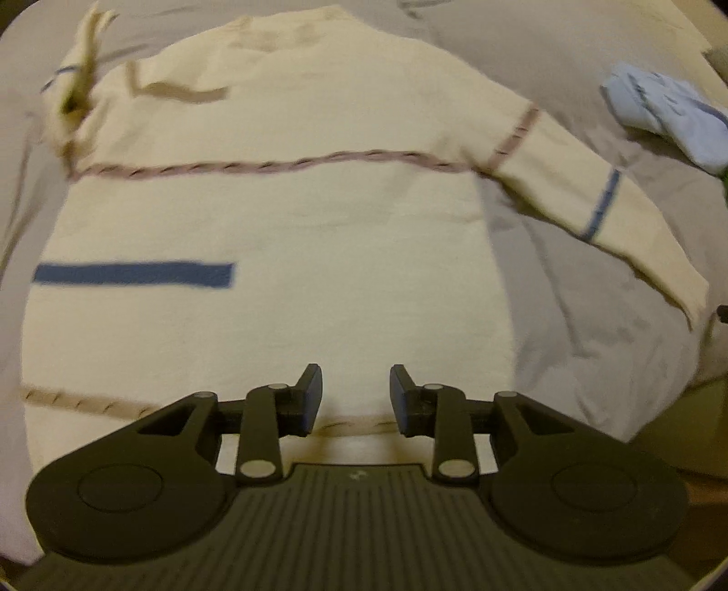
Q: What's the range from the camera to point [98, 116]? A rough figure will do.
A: 0.27 m
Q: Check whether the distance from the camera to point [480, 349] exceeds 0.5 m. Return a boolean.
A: False
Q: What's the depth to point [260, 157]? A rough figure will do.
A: 0.28 m
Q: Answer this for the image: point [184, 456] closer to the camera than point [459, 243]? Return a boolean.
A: True
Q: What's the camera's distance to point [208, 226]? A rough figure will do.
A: 0.25 m
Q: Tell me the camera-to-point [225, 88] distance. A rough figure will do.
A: 0.30 m
